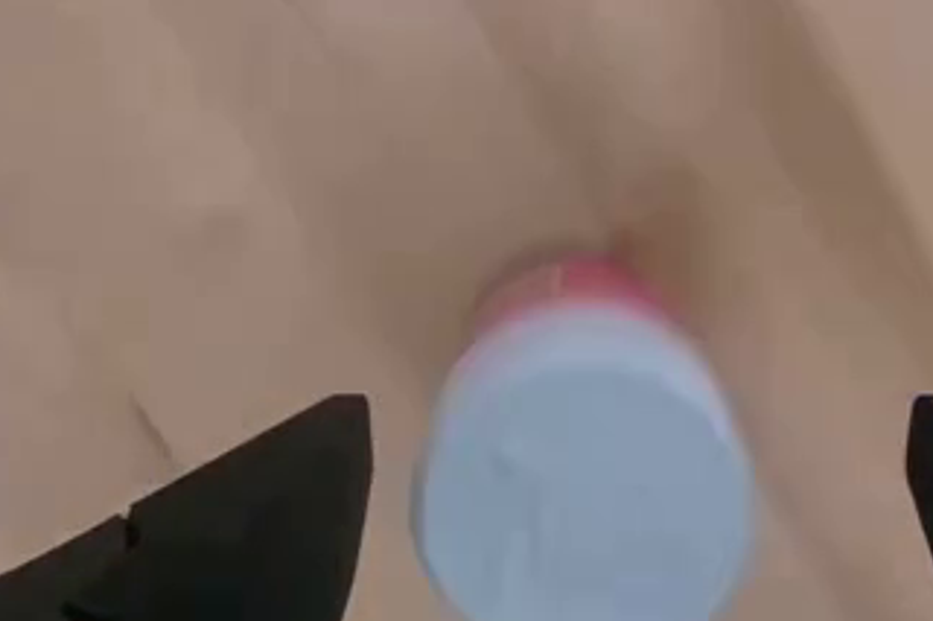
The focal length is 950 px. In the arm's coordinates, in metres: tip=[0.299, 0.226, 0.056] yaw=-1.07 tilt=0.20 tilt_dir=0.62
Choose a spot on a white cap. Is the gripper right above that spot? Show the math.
White cap: at (584, 500)
Going straight down, the gripper lands at: (651, 429)
Gap right in the image ≈ -0.008 m
Gap up in the image ≈ -0.005 m
Image right, in the arm's axes = (cos(yaw), sin(yaw)) = (cos(-1.07), sin(-1.07)) = (0.480, -0.877)
Image up, in the arm's axes = (-sin(yaw), cos(yaw)) = (0.877, 0.480)
Move = gap right · image right + gap up · image up = -0.008 · (0.480, -0.877) + (-0.005) · (0.877, 0.480) = (-0.008, 0.005) m
Goal = tip + move = (0.299, 0.226) + (-0.008, 0.005) = (0.291, 0.231) m
Length of the move = √((-0.008)² + 0.005²) = 0.009 m
Lined up (within 0.02 m)? 0.009 < 0.02, so yes
